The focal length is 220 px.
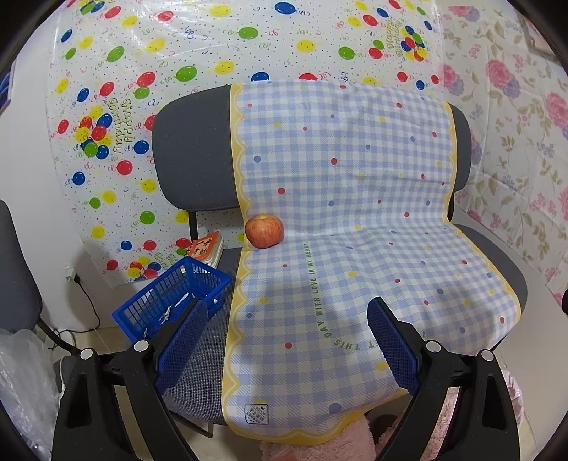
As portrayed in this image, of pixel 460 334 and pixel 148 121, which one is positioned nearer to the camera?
pixel 460 334

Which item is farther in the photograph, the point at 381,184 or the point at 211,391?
the point at 381,184

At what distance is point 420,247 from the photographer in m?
0.426

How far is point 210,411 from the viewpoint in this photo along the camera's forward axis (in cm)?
19.8

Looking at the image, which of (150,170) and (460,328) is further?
(150,170)

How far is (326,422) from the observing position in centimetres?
18.3

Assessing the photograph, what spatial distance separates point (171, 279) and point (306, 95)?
1.415ft

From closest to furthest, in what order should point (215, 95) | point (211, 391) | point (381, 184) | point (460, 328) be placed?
point (211, 391)
point (460, 328)
point (215, 95)
point (381, 184)

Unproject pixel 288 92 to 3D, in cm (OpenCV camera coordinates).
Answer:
(0.4, -30.7, 37.6)

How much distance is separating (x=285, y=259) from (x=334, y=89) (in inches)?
14.96

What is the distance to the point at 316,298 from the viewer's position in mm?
334

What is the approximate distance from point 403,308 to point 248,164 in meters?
0.386

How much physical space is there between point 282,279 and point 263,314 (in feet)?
0.263

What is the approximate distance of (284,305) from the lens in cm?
33.1

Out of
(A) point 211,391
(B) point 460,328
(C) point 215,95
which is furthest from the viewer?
(C) point 215,95

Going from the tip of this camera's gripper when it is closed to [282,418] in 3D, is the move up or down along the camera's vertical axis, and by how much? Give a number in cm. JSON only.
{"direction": "down", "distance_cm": 16.5}

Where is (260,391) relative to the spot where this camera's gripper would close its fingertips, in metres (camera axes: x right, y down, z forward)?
(-0.031, 0.146, 0.088)

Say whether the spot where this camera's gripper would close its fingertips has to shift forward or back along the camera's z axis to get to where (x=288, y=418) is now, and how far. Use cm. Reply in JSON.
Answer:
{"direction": "forward", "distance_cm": 5.7}

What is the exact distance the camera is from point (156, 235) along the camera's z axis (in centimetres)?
58.3

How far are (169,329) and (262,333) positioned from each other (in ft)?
0.760

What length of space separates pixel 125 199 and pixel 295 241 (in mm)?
488

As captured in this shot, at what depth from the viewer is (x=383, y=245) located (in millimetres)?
428

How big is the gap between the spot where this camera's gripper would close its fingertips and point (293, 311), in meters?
0.201

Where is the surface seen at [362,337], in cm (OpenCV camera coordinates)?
(10.3, 12.8, 26.1)

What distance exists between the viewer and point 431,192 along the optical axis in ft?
1.594

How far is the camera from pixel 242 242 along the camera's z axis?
0.685 metres

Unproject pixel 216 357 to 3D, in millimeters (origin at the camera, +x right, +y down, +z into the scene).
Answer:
(-96, 159, 260)
